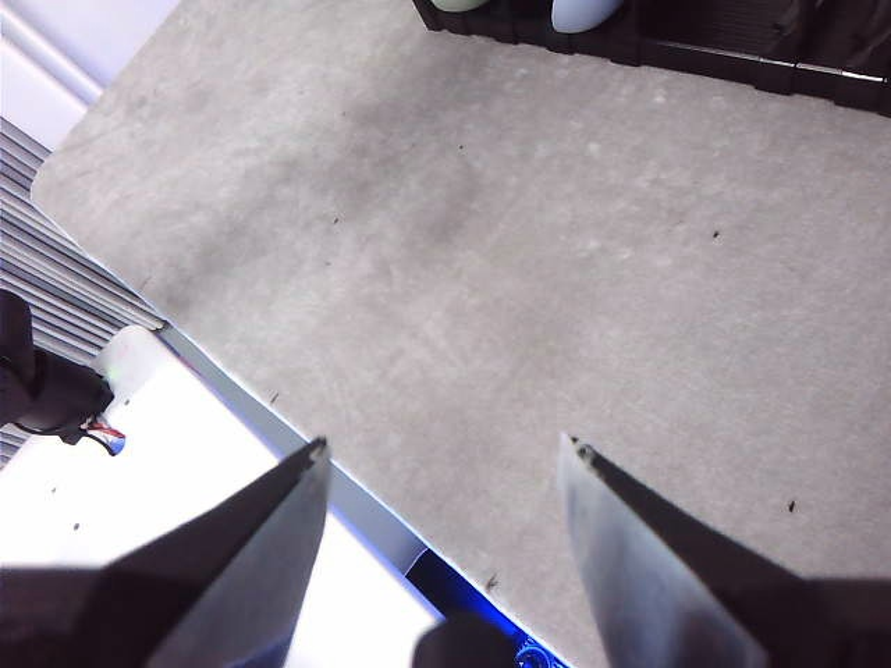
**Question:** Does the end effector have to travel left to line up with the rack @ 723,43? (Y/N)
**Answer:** N

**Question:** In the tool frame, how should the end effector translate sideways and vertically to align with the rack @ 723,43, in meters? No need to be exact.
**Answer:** It's 0.18 m to the right and 0.10 m up in the gripper's frame.

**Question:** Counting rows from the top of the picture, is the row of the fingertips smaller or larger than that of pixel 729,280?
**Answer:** The row number is larger for the fingertips.

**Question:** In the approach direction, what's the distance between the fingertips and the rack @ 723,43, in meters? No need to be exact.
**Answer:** Estimated 0.35 m.

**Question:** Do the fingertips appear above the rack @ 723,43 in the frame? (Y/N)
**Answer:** N.

